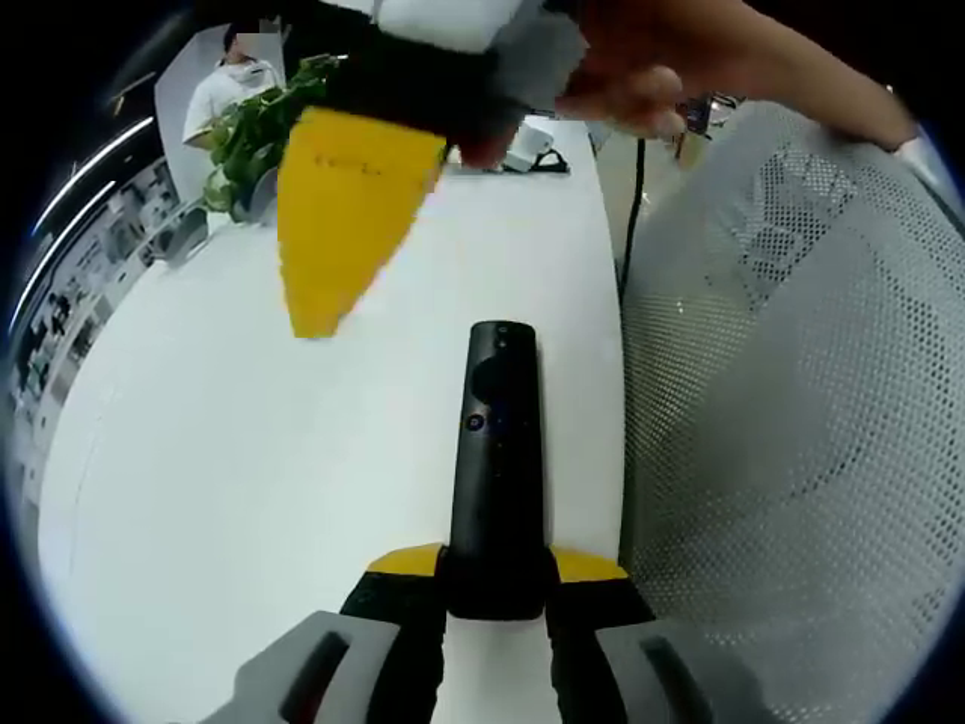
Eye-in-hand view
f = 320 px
<question>Tell me the width of the long black remote control at column 498, row 558 in the real world. (Unit: metres) A rough figure will do.</question>
<answer>0.04 m</answer>
